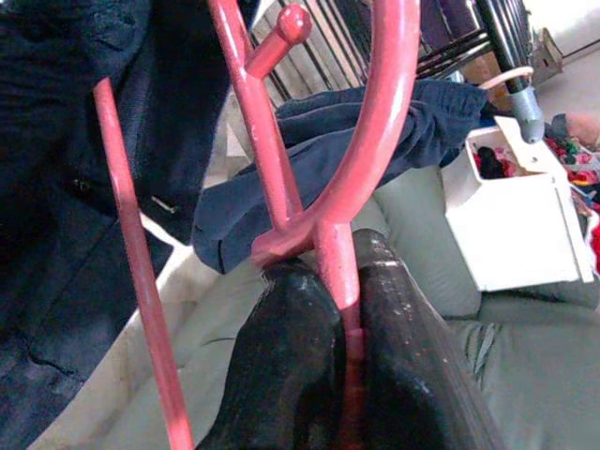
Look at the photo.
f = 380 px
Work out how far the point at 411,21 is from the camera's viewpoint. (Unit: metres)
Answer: About 0.062 m.
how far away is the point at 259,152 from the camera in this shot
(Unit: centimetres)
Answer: Estimated at 9.1 cm.
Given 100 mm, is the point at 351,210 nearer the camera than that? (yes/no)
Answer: Yes
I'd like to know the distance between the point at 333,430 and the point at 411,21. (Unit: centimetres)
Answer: 6.9 cm
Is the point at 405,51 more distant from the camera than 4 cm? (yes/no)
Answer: Yes
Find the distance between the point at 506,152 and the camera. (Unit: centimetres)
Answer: Somewhere near 100.7 cm.
